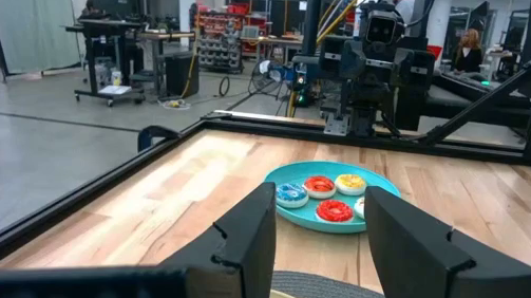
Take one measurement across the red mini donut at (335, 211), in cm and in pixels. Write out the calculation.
True size ≈ 4.5 cm
Opposite edges: (316, 210), (352, 210)
Size in the image = 352 - 316 = 36 px
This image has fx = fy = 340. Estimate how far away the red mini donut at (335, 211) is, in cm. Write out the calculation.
Depth = focal length · true size / size in the image = 340 · 4.5 / 36 = 42.5 cm
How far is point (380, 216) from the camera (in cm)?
9.2
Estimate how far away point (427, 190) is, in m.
0.529
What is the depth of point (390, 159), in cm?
64.6
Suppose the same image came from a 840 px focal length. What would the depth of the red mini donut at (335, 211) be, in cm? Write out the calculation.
Depth = focal length · true size / size in the image = 840 · 4.5 / 36 = 105.0 cm
